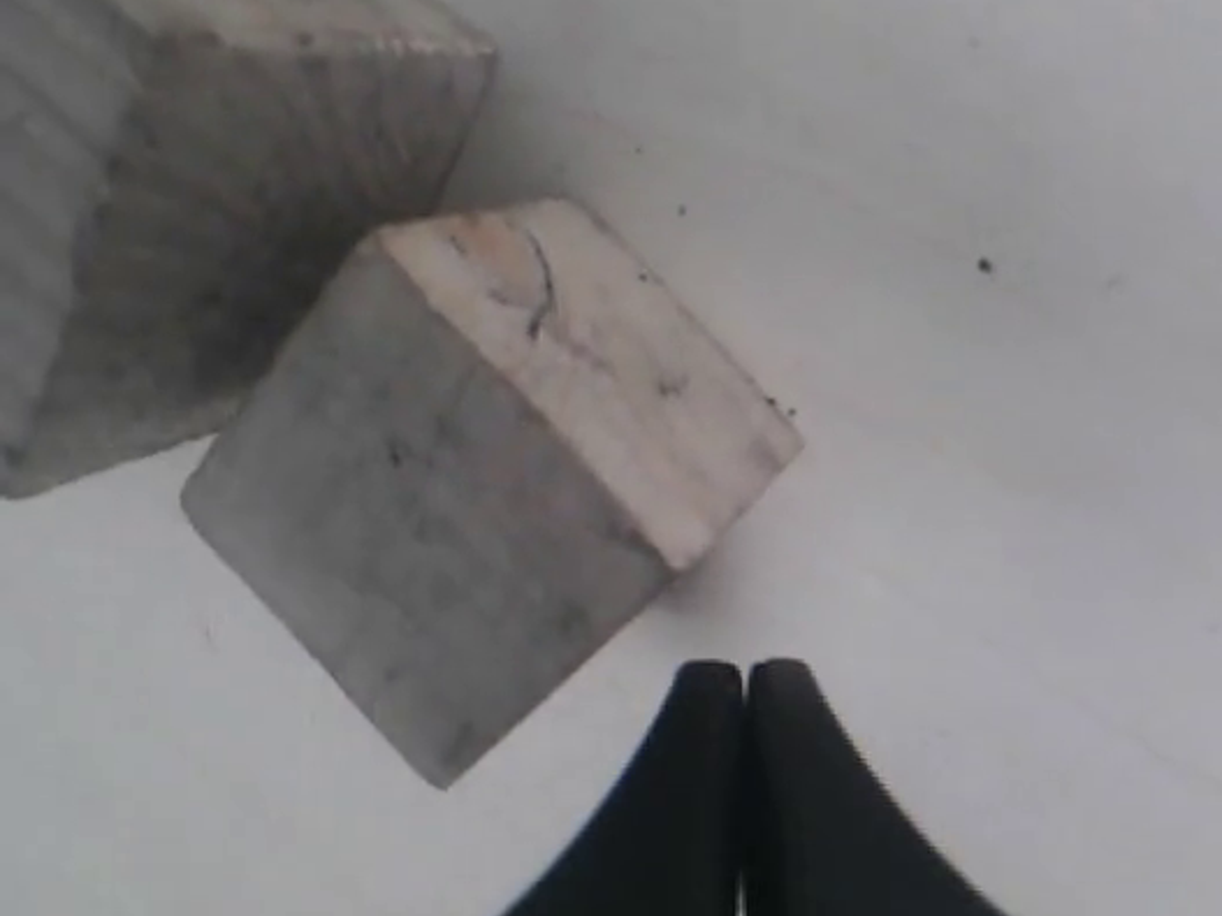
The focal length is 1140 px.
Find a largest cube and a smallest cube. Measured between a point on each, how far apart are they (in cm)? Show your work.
Largest cube: pixel (235, 96), depth ≈ 9.6 cm
Smallest cube: pixel (497, 437), depth ≈ 9.6 cm
Offset in the image plane ≈ 3.5 cm
Depth offset = 9.6 - 9.6 = 0.0 cm
Total distance = √(offset in the image plane² + depth offset²) = √(3.5² + 0.0²) = 3.5 cm
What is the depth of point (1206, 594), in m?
0.119
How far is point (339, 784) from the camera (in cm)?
17.0
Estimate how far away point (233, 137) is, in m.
0.098
